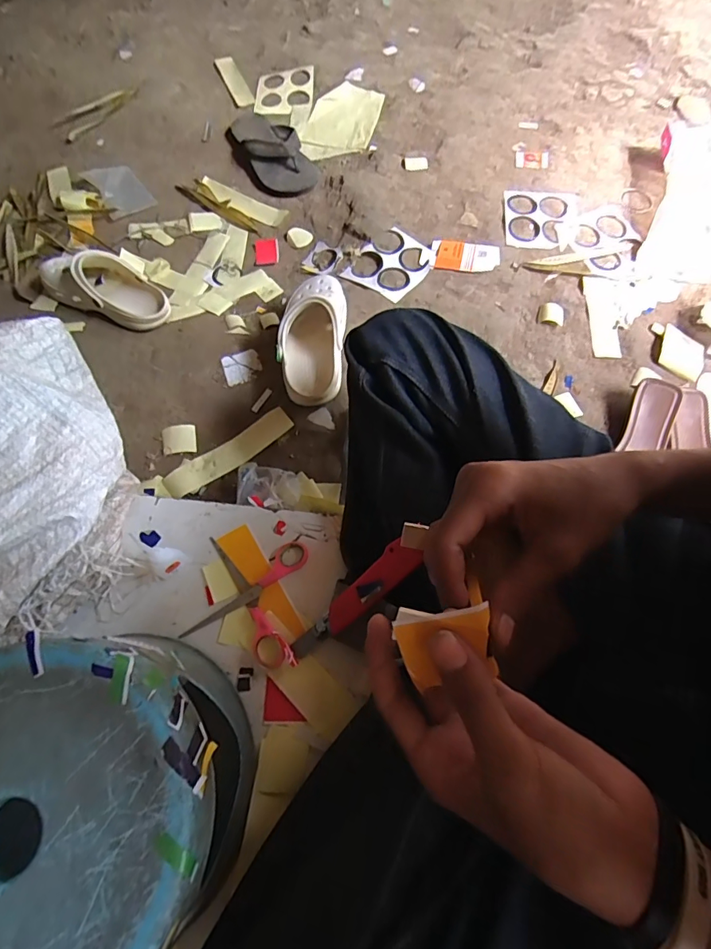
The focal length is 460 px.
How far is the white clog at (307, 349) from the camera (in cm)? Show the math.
Opposite edges: (317, 274), (306, 406)
True size across the view ~ 20.7 cm
Size in pixels = sqrt((317 - 306)**2 + (406 - 274)**2) = 132 px
Depth = focal length * true size / size in pixels = 460 * 20.7 / 132 = 72.1 cm
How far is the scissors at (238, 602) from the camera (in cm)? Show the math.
Opposite edges: (180, 639), (300, 543)
True size across the view ~ 16.5 cm
Size in pixels = sqrt((300 - 180)**2 + (639 - 543)**2) = 154 px
Depth = focal length * true size / size in pixels = 460 * 16.5 / 154 = 49.3 cm
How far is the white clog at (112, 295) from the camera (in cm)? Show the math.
Opposite edges: (40, 264), (171, 314)
True size across the view ~ 24.0 cm
Size in pixels = sqrt((171 - 40)**2 + (314 - 264)**2) = 140 px
Depth = focal length * true size / size in pixels = 460 * 24.0 / 140 = 78.9 cm
